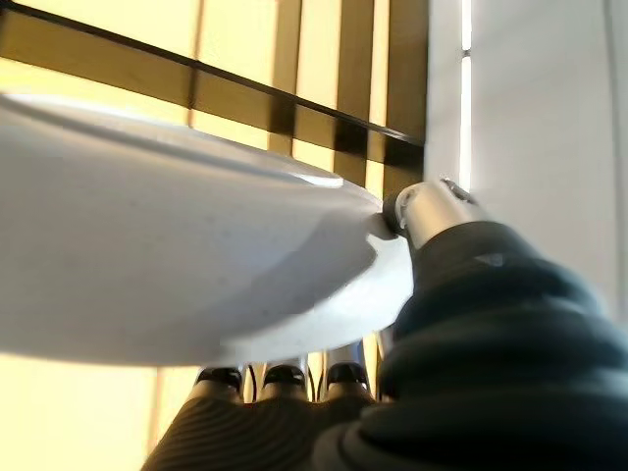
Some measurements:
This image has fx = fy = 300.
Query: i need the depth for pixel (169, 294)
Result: 7.8 cm
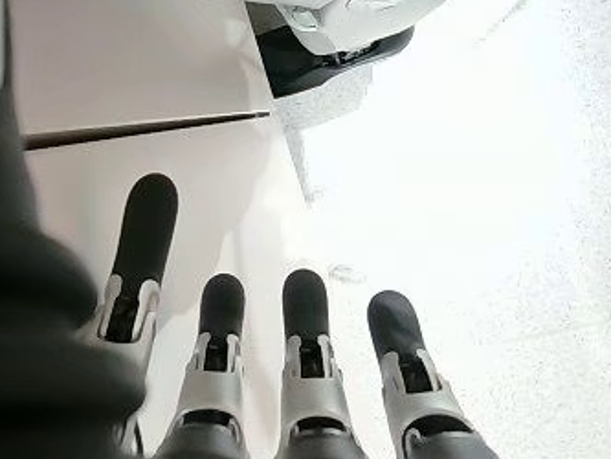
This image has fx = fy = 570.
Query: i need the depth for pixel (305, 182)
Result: 62.7 cm
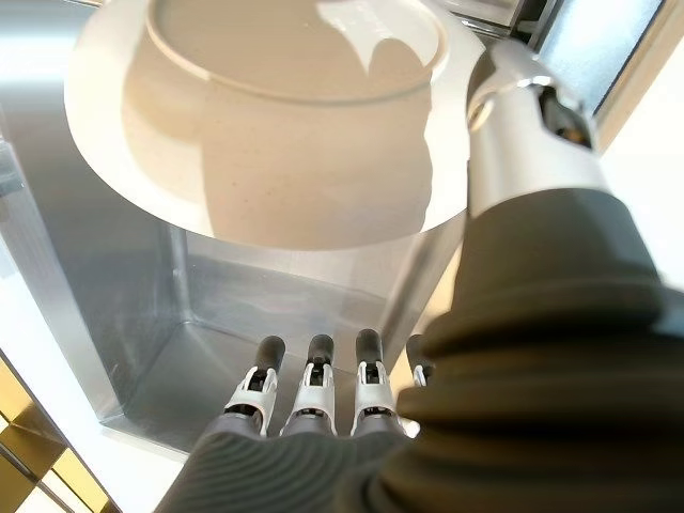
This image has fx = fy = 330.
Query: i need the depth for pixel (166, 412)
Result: 56.3 cm
